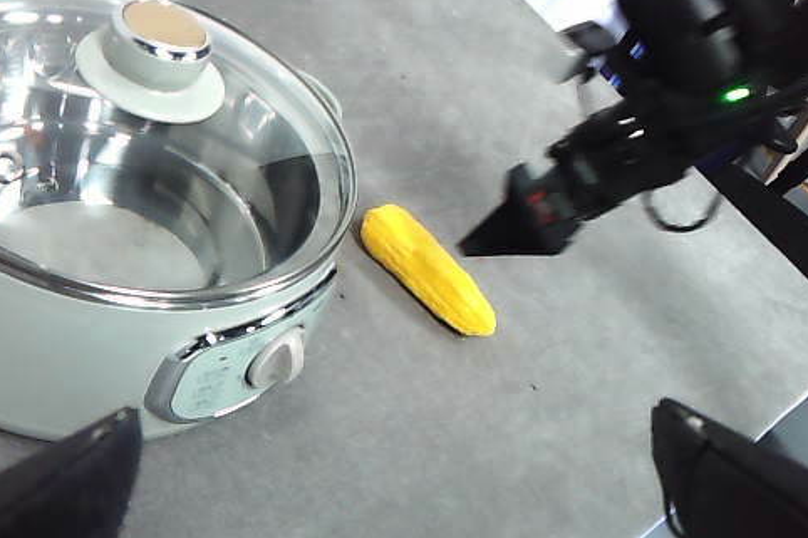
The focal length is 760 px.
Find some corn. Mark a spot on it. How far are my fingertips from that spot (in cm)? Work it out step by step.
Where the fingertips would meet: pixel (397, 427), depth ≈ 13.3 cm
Corn: pixel (428, 267), depth ≈ 58.7 cm
Ahead = object depth − fingertip depth = 58.7 − 13.3 = 45.4 cm
Right of the fingertips ≈ 2.4 cm
Down from the fingertips ≈ -3.2 cm
Distance = √(ahead² + right² + down²) = √(45.4² + 2.4² + (-3.2)²) = 45.6 cm
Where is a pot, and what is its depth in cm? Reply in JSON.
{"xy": [84, 305], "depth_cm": 31.0}
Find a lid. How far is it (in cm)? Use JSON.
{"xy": [101, 141], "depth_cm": 47.1}
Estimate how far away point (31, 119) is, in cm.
42.9
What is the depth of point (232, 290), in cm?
34.2
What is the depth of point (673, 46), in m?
0.451
